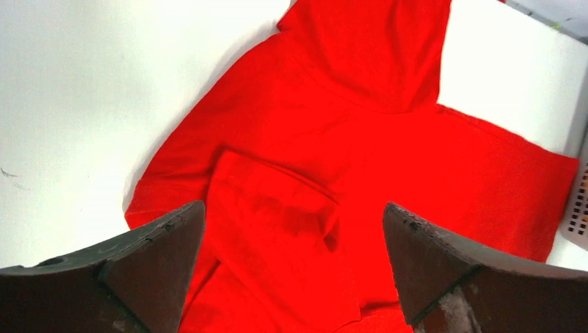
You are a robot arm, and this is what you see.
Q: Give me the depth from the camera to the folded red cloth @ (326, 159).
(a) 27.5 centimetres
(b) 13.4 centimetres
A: a
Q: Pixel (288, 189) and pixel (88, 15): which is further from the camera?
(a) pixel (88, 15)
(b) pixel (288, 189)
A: b
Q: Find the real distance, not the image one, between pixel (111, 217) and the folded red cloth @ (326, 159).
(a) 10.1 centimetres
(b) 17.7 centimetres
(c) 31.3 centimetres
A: b
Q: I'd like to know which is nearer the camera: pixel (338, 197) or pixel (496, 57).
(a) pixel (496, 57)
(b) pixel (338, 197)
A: b
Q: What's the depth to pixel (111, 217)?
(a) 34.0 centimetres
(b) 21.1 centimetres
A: b
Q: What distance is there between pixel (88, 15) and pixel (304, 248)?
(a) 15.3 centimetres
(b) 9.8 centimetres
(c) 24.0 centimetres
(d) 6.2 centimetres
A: c
